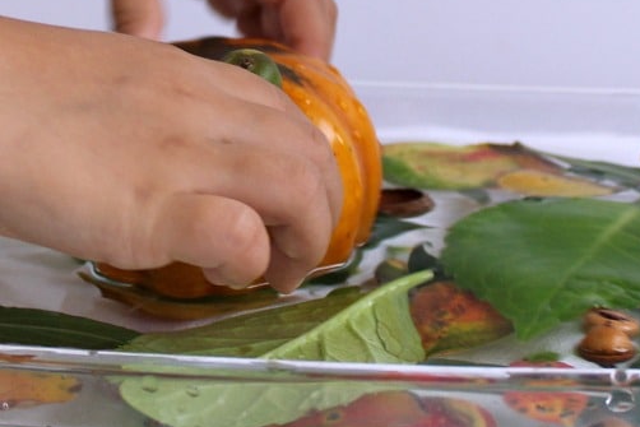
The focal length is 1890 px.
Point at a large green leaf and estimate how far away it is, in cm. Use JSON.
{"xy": [578, 258], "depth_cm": 58.7}
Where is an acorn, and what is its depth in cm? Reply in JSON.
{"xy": [606, 346], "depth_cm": 53.3}
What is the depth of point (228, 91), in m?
0.493
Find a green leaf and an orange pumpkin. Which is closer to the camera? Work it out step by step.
Green leaf: pixel (287, 395), depth: about 45.6 cm
Orange pumpkin: pixel (343, 144), depth: about 59.5 cm
Comparison: 45.6 < 59.5
Closer: green leaf
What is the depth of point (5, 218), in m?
0.459
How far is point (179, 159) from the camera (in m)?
0.464
